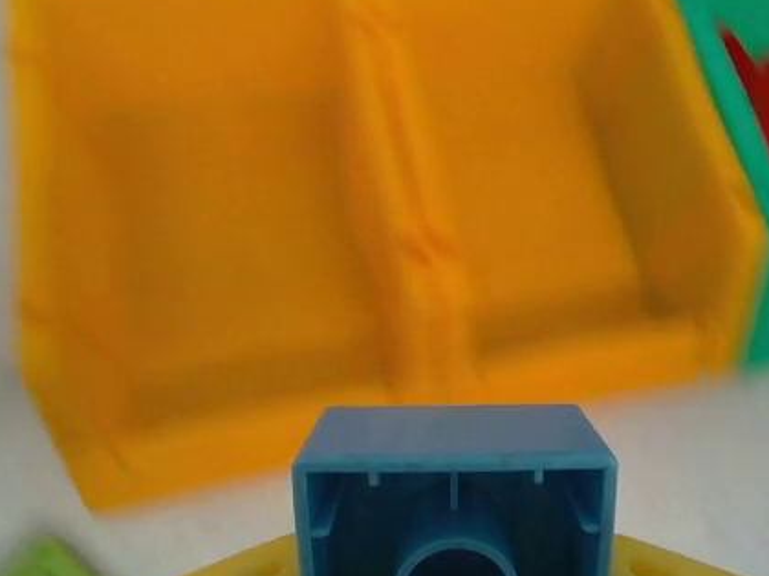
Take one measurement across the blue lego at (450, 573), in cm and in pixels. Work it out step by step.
True size ~ 3.0 cm
Edge pixels: (303, 573), (606, 573)
Size in pixels = 606 - 303 = 303 px
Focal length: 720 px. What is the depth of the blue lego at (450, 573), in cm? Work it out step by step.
Distance = focal length * true size / size in pixels = 720 * 3.0 / 303 = 7.1 cm
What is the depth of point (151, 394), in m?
0.275
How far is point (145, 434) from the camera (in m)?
0.234
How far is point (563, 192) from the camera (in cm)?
33.3
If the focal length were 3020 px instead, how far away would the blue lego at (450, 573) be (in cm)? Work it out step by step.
Distance = focal length * true size / size in pixels = 3020 * 3.0 / 303 = 29.9 cm
